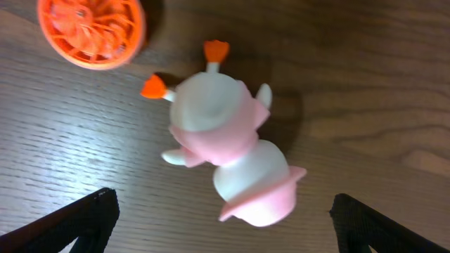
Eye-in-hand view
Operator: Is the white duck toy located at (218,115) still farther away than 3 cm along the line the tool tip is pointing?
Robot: Yes.
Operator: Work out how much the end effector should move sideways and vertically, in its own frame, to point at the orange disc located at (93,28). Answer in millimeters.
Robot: 68 mm left / 68 mm up.
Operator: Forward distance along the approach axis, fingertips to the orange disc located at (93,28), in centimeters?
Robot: Roughly 5.6 cm.
